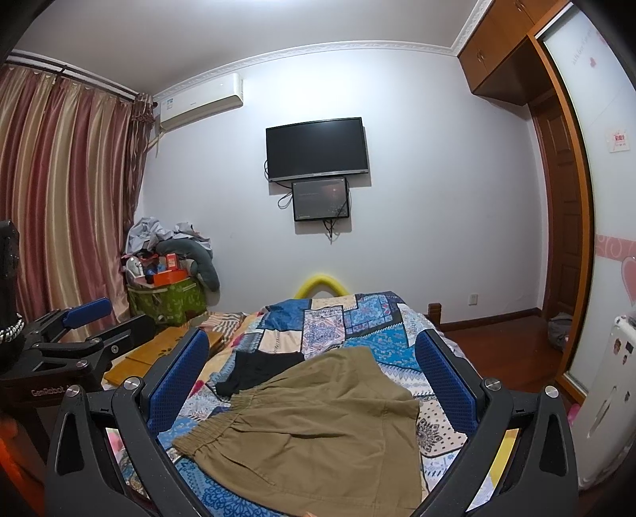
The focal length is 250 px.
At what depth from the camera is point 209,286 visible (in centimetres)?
193.4

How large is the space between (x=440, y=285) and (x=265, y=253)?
142.5 centimetres

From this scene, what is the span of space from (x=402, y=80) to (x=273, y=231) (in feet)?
5.554

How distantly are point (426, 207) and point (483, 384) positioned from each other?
186.6 centimetres

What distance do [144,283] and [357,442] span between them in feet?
6.186

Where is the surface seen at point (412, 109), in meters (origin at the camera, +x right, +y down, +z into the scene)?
(0.809, -1.233, 1.557)

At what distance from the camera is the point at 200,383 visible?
633 millimetres

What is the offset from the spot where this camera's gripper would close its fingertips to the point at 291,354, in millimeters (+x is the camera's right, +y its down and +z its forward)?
(-72, 286, 701)

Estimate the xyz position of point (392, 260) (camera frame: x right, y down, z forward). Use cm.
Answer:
(60.9, -2.6, 178.9)

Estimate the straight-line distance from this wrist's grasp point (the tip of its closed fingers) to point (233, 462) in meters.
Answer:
0.308

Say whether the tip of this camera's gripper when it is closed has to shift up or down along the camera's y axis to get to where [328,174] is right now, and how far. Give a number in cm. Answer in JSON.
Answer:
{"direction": "up", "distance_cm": 67.9}

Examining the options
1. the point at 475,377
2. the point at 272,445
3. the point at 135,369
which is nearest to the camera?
the point at 475,377

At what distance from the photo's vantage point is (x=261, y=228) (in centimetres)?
189.4

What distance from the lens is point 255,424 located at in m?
0.356

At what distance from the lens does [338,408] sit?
0.406 metres

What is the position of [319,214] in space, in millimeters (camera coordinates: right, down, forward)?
(60, -351, 1735)

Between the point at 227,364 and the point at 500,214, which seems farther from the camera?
the point at 500,214

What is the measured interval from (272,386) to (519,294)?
92.50 inches

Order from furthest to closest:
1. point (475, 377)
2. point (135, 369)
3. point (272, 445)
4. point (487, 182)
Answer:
point (487, 182) → point (135, 369) → point (272, 445) → point (475, 377)

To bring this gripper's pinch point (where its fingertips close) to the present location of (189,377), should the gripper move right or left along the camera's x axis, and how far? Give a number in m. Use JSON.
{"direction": "left", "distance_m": 0.057}

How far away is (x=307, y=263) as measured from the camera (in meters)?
1.885

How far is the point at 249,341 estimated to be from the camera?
89.7 centimetres

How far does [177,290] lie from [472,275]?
233.0 cm

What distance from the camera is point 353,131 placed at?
1606 mm

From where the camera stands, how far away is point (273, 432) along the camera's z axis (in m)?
0.330

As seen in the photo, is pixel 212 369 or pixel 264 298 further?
pixel 264 298

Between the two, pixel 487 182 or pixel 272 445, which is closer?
pixel 272 445
